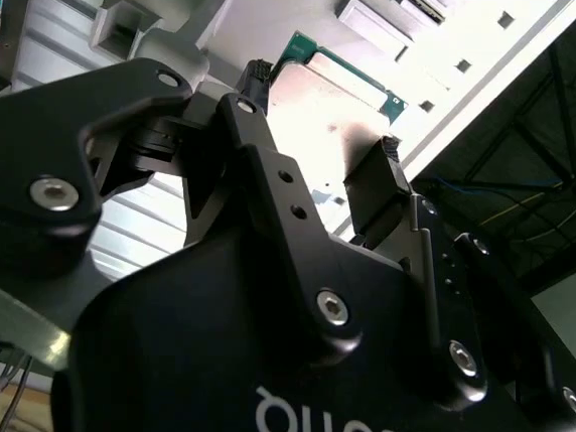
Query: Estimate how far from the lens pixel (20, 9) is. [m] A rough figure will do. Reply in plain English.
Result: By my estimate, pixel (20, 9) is 0.27 m from the camera.
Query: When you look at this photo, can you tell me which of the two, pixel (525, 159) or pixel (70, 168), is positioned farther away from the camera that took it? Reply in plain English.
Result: For pixel (525, 159) versus pixel (70, 168), the deeper object is pixel (525, 159).
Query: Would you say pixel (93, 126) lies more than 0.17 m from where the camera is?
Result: Nope
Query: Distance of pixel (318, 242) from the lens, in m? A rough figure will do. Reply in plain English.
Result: From the lens, pixel (318, 242) is about 0.08 m away.
